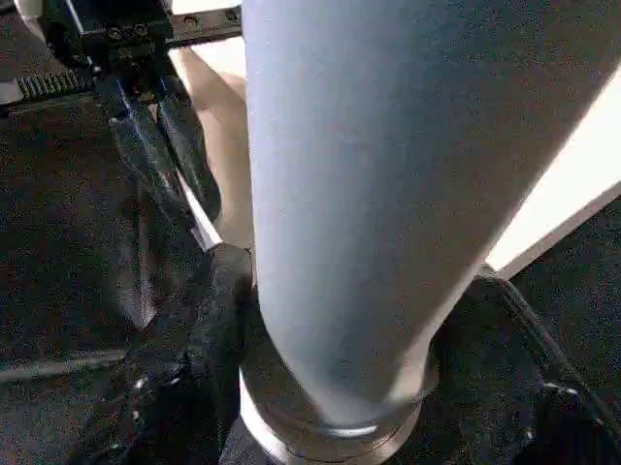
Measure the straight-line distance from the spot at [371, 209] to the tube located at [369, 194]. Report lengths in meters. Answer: Roughly 0.002 meters.
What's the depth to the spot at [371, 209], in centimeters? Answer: Roughly 5.0 centimeters.
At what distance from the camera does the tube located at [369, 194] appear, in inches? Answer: Roughly 1.9 inches.
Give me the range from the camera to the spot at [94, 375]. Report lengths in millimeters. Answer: Roughly 177 millimeters.
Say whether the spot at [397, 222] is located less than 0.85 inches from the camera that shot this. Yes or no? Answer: No.
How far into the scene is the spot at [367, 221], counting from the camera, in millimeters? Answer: Roughly 51 millimeters.
